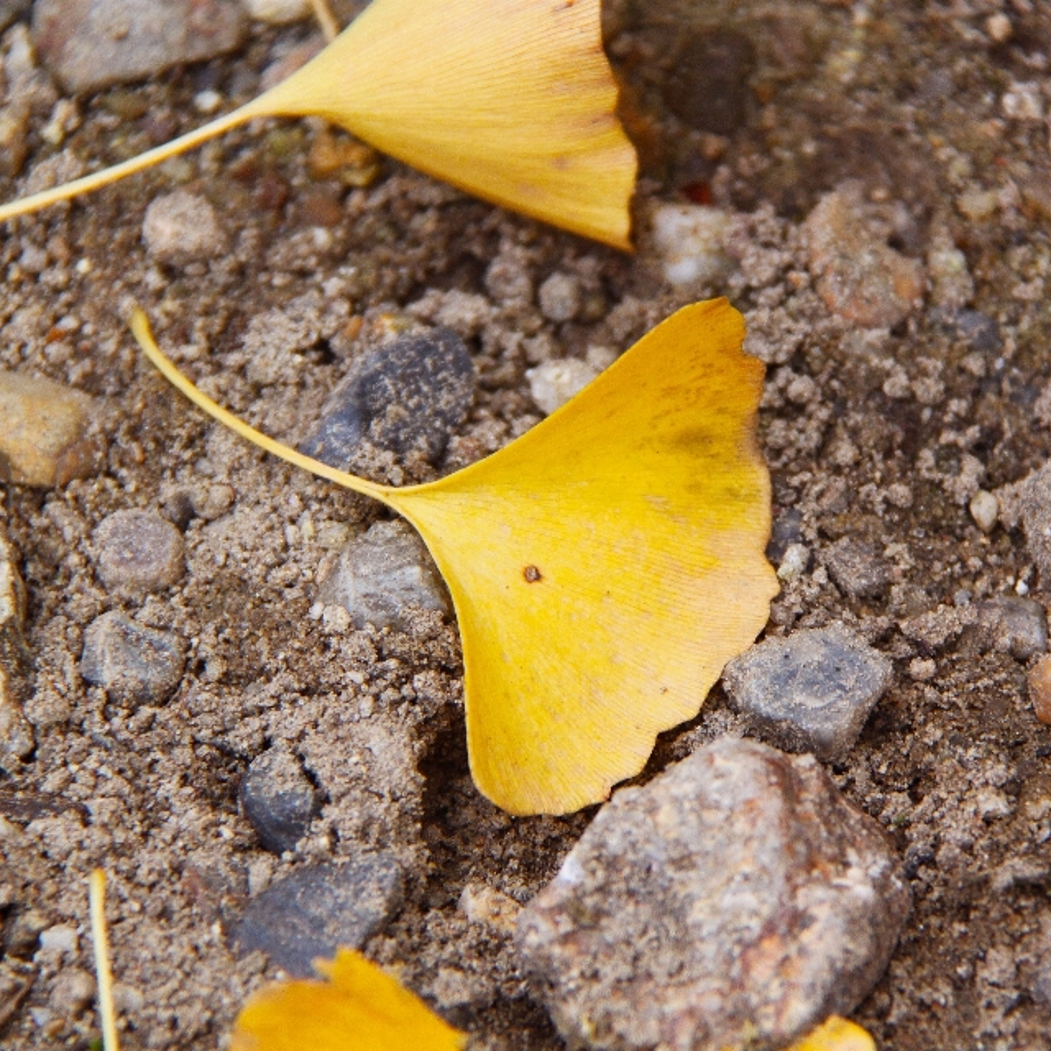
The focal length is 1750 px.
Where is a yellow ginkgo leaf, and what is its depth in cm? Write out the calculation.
Location: (596, 560)
Edges: (493, 797), (715, 299)
Apparent size = √((715 - 493)² + (797 - 299)²) = 545 px
Actual size ≈ 6.1 cm
Distance = focal length · actual size / apparent size = 1750 · 6.1 / 545 = 19.6 cm
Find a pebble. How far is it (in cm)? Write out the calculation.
Location: (321, 912)
Edges: (234, 948), (403, 876)
Apparent size = √((403 - 234)² + (948 - 876)²) = 184 px
Actual size ≈ 1.9 cm
Distance = focal length · actual size / apparent size = 1750 · 1.9 / 184 = 18.1 cm
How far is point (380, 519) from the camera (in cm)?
20.5
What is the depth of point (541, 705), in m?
0.191
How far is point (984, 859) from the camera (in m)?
0.188
